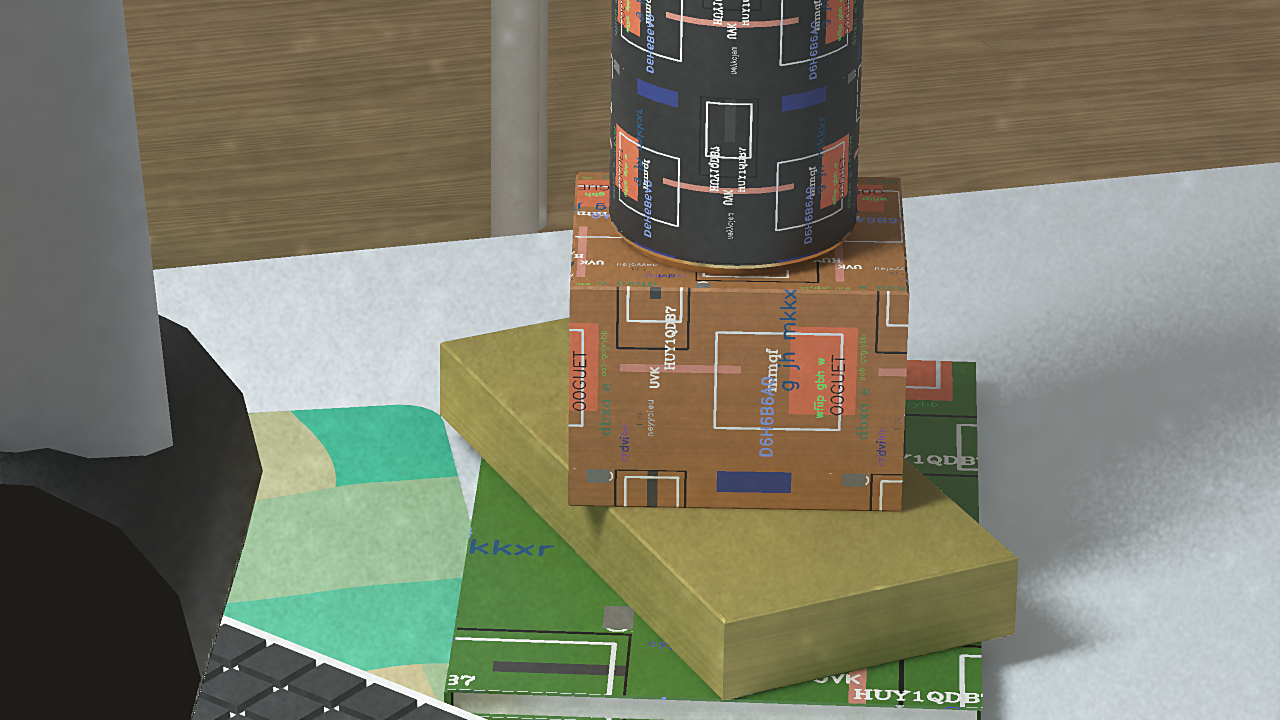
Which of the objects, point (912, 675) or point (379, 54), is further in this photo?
point (379, 54)

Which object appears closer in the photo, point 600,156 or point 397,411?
point 397,411

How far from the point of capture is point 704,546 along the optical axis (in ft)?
5.313

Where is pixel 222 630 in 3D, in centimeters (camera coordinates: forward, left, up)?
(161.1, 12.3, -7.9)

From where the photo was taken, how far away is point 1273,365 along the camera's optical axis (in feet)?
5.966

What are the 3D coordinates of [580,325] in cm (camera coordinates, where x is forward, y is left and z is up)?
(161.4, 1.8, 1.0)

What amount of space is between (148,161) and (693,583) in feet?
7.037

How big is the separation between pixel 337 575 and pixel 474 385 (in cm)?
8.3

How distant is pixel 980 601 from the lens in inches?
63.67

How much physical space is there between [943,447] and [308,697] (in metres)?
0.259

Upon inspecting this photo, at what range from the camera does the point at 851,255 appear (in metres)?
1.631

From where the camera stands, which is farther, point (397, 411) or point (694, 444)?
point (397, 411)

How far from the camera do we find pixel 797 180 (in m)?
1.604

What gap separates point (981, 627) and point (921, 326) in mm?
238

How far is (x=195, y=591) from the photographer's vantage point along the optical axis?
1.264m

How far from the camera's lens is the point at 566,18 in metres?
3.942

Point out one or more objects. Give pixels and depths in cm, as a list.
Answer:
- box [738,371]: 162.0 cm

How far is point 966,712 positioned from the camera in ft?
5.225
